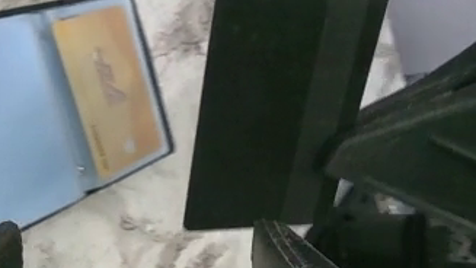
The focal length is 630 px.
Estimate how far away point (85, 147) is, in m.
0.331
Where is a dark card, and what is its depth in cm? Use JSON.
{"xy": [287, 98], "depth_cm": 19.2}
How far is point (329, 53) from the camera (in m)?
0.188
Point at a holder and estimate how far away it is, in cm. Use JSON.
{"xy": [32, 114], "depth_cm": 30.7}
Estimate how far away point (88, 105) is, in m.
0.333
